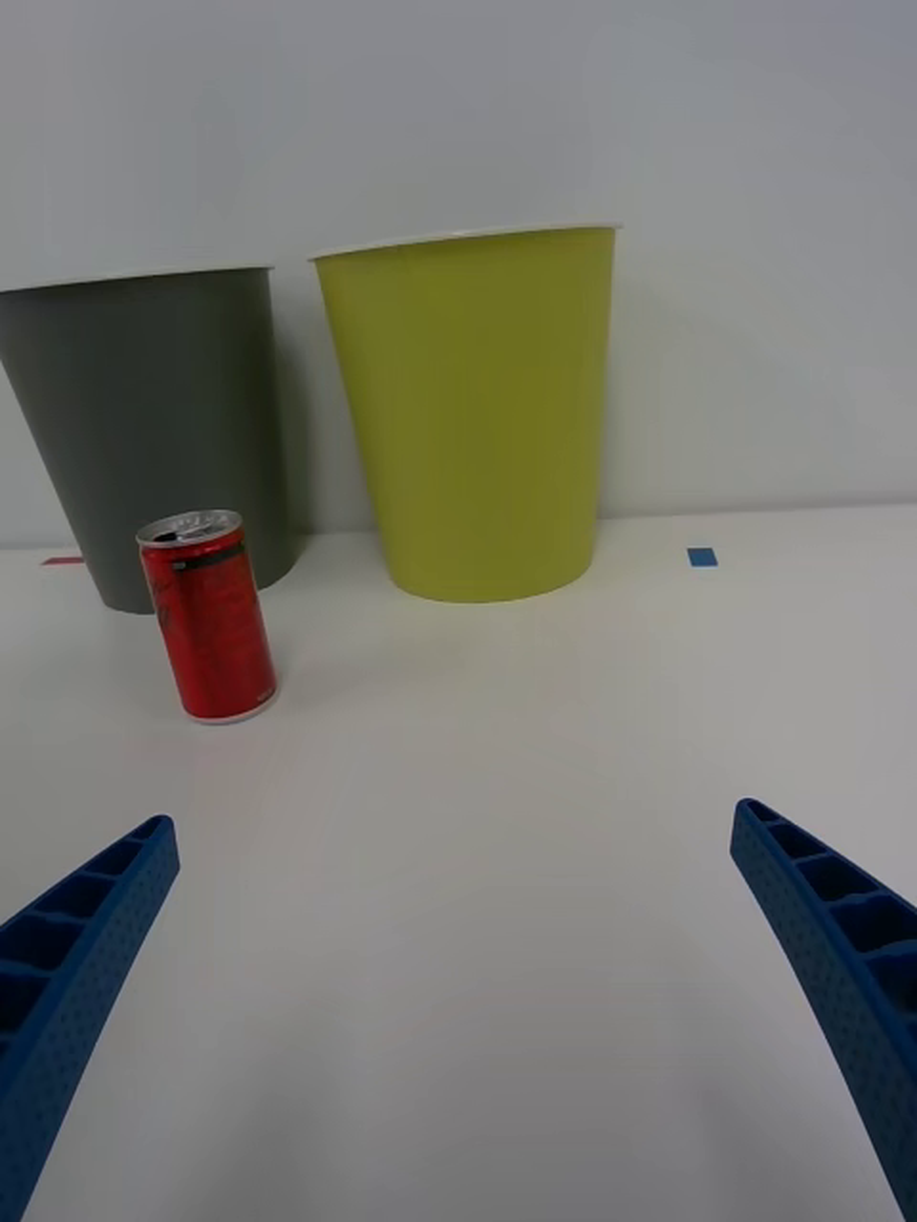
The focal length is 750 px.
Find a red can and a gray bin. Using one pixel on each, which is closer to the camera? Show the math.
Red can: at (211, 615), depth: about 37.4 cm
Gray bin: at (161, 430), depth: about 49.5 cm
Depths: 37.4 < 49.5
Answer: red can
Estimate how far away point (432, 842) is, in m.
0.304
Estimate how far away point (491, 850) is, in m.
0.298
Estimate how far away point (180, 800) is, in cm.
34.6
